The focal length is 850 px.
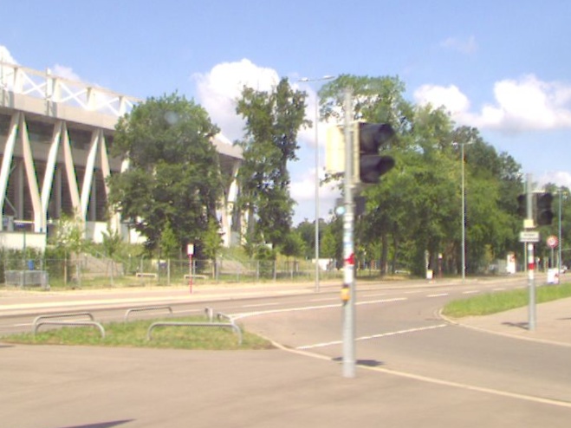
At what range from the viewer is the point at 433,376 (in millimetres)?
11129

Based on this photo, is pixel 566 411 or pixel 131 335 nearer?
pixel 566 411

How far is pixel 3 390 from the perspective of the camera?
9345mm

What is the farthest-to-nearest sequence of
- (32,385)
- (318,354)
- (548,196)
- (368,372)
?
(548,196), (318,354), (368,372), (32,385)

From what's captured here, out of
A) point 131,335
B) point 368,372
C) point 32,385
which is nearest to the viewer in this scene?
point 32,385

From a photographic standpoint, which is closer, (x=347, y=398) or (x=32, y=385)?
(x=347, y=398)

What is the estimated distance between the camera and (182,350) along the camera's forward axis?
14578mm

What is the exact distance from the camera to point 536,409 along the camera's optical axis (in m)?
8.30

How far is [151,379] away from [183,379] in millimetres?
391

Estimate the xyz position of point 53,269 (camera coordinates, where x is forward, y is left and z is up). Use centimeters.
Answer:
(6383, 1768, -414)

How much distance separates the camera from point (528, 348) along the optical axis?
1557 cm

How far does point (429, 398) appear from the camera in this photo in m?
8.99

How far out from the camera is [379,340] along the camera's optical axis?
681 inches

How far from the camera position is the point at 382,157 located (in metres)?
10.5

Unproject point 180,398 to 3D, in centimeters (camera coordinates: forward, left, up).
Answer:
(899, 113, -190)

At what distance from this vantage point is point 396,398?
9056 millimetres

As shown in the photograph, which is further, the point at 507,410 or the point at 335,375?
the point at 335,375

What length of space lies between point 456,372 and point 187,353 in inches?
175

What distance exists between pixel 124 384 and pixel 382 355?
17.2ft

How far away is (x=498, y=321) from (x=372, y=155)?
1402 centimetres

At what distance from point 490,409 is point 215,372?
4.04 meters

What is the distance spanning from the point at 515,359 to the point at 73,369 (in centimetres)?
675

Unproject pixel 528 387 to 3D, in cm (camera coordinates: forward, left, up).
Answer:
(1008, -285, -197)
